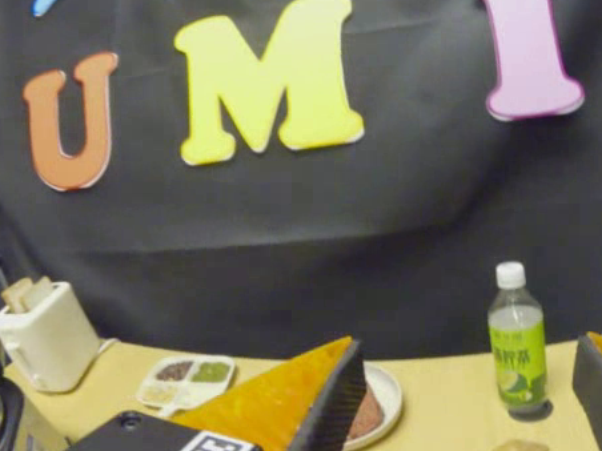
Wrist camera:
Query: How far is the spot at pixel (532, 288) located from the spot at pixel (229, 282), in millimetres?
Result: About 550 mm, straight-line.
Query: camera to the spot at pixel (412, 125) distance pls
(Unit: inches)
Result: Its depth is about 25.4 in.
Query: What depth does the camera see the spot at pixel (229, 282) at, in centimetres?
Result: Its depth is about 80.7 cm.
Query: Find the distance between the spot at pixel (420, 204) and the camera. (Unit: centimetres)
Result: 66.4 cm.
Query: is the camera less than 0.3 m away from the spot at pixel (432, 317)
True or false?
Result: False.
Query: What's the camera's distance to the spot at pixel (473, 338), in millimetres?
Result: 695 mm, roughly.
